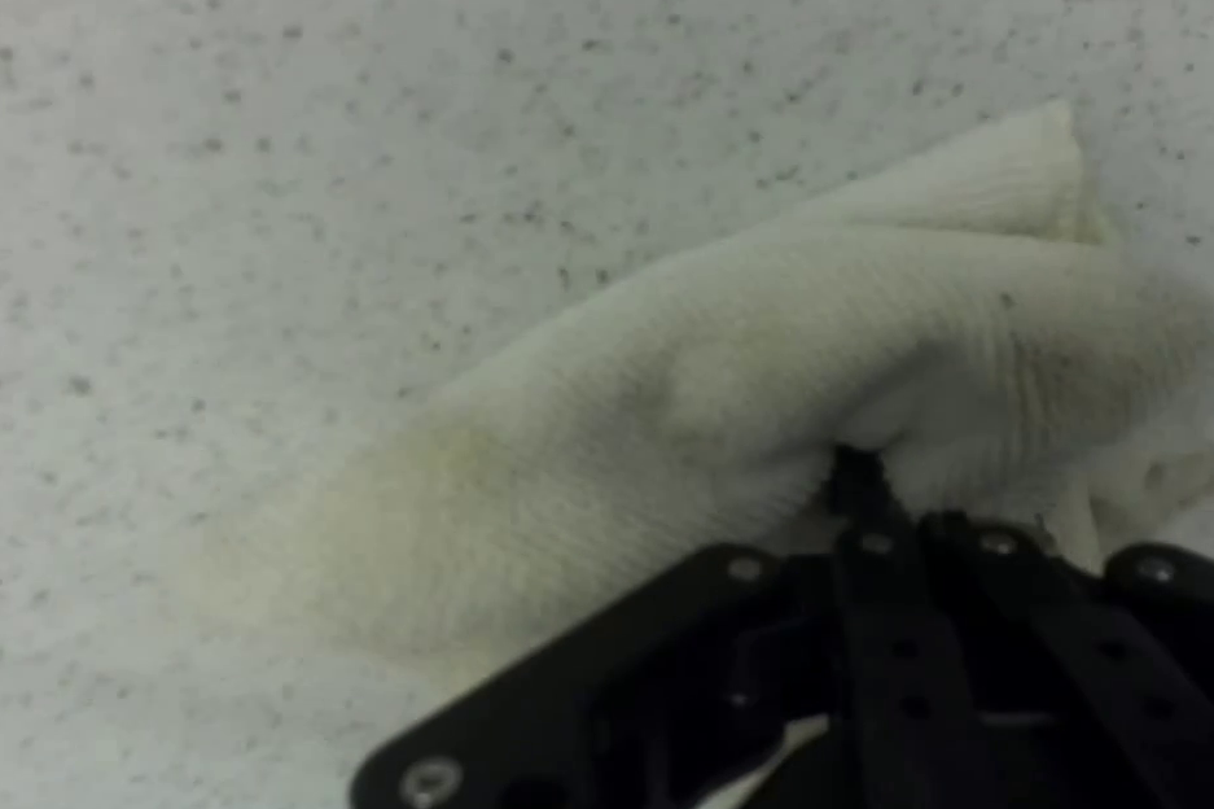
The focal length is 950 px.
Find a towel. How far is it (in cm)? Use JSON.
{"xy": [930, 323], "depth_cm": 14.8}
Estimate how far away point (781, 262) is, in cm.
15.0
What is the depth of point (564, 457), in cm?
15.1
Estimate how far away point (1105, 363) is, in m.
0.156
